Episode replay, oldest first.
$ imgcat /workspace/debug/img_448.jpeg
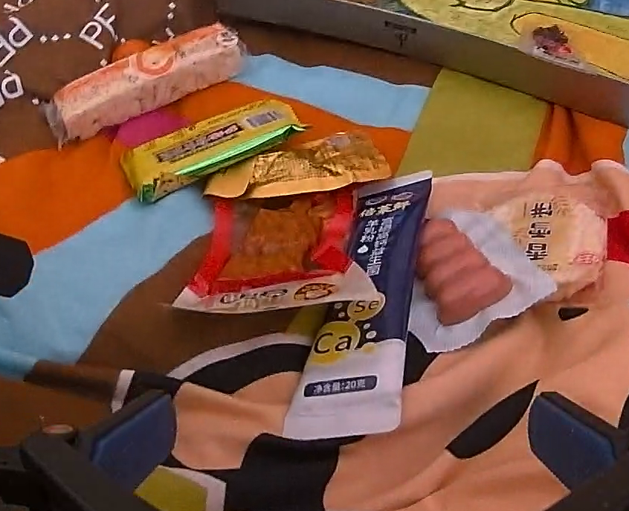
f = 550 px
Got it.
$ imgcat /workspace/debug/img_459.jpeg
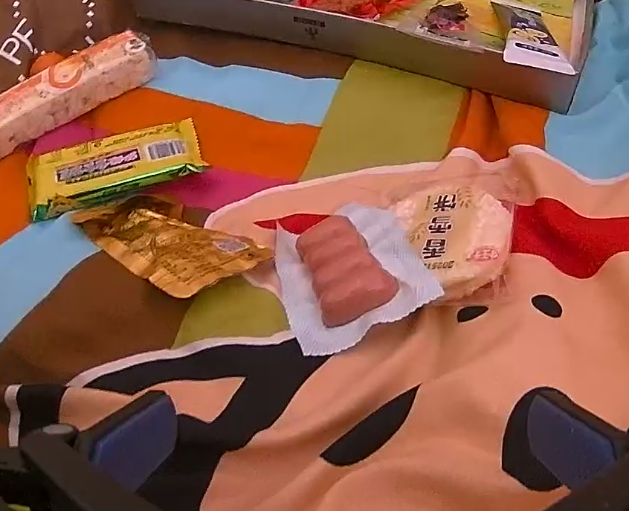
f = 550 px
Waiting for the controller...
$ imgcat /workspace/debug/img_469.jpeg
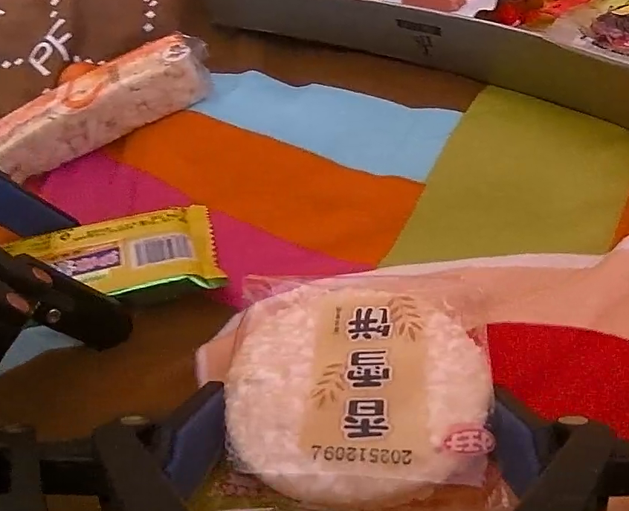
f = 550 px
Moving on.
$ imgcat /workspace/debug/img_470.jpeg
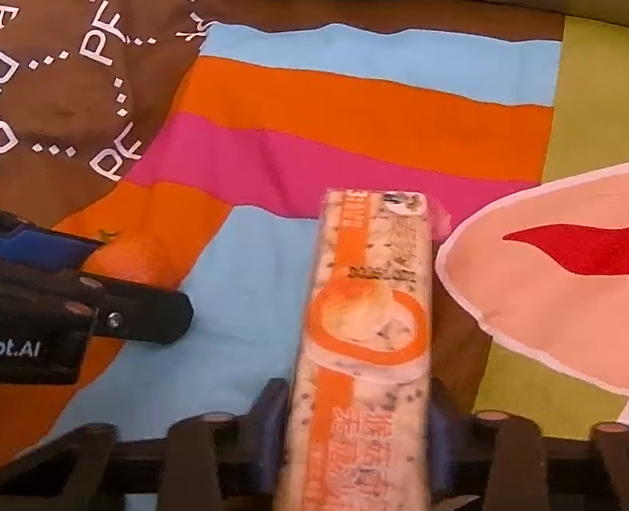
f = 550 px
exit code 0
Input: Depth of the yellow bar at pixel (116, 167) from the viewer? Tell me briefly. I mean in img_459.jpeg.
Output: Maybe 11.8 in.
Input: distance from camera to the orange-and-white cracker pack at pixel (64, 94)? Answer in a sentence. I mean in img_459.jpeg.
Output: The depth is 12.4 in.
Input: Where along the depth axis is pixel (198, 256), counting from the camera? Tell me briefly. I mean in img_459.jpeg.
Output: 9.7 in, roughly.
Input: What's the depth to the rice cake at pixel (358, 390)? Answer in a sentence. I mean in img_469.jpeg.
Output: The camera is 4.9 in from the rice cake at pixel (358, 390).
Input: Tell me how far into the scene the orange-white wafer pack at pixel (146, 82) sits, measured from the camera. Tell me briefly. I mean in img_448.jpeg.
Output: About 12.6 in from the camera.
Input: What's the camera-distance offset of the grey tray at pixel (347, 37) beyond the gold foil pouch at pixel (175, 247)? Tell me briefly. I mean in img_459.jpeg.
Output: 3.6 in farther.
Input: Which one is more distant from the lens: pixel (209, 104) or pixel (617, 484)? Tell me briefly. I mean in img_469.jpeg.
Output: Pixel (209, 104), by depth.
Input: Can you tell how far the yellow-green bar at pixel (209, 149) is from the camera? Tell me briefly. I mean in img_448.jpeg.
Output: About 11.7 in.
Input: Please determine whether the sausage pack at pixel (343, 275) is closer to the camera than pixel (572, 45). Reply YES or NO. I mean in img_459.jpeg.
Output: YES.
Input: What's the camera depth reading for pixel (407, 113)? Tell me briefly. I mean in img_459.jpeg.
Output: Estimated at 13.2 in.
